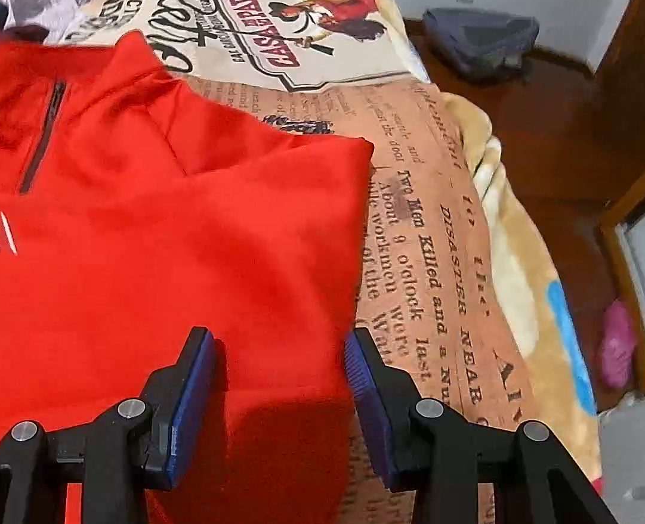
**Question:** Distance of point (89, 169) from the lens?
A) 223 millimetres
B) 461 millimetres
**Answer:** A) 223 millimetres

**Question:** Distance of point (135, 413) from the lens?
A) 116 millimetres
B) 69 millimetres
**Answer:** B) 69 millimetres

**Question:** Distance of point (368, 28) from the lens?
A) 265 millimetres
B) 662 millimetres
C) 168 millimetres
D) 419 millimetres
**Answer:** D) 419 millimetres

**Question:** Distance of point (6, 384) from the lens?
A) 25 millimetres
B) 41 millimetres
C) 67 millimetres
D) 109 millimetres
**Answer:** D) 109 millimetres

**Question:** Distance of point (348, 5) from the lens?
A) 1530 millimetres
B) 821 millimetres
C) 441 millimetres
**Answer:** C) 441 millimetres

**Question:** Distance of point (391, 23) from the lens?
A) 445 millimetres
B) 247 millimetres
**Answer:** A) 445 millimetres

